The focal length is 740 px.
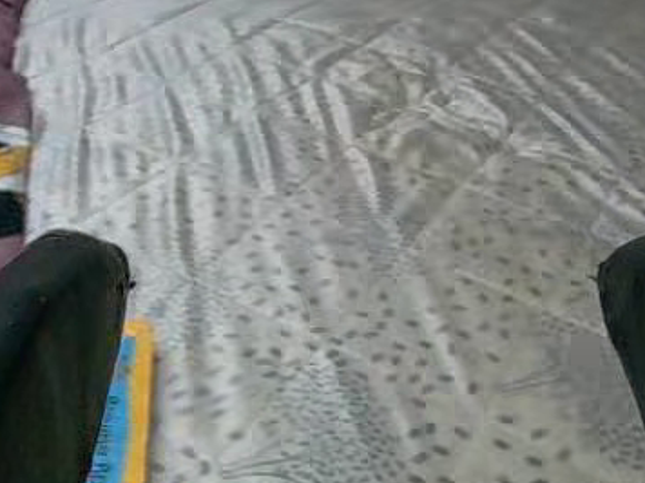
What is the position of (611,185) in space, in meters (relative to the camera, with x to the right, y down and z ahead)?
(0.219, -0.043, 0.563)

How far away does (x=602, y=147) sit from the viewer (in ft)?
1.993

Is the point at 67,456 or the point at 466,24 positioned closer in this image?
the point at 67,456

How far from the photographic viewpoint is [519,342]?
424 millimetres

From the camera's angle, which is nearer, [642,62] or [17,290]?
[17,290]

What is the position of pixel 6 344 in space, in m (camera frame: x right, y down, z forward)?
(-0.029, 0.009, 0.068)

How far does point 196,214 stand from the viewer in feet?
1.610

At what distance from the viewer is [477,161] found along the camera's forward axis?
57.2 centimetres

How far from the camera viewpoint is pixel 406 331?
0.424 m

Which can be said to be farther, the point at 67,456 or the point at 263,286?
the point at 263,286

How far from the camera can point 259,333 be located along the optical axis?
41.2 centimetres

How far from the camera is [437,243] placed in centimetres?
48.7

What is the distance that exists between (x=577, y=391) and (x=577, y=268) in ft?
0.350

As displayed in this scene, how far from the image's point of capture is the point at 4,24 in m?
0.653

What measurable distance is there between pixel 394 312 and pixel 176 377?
13.1 centimetres

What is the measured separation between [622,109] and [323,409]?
17.61 inches

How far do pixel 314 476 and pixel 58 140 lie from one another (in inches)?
13.22

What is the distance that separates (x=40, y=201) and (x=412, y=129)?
0.961 ft

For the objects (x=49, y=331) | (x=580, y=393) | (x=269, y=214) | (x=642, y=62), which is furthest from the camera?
(x=642, y=62)

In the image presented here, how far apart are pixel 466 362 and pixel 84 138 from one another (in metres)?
0.330

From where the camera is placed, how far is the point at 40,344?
2.83 inches

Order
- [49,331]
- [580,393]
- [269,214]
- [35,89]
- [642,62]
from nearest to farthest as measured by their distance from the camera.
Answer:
[49,331] → [580,393] → [269,214] → [35,89] → [642,62]

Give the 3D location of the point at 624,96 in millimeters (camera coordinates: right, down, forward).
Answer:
(281, -135, 688)
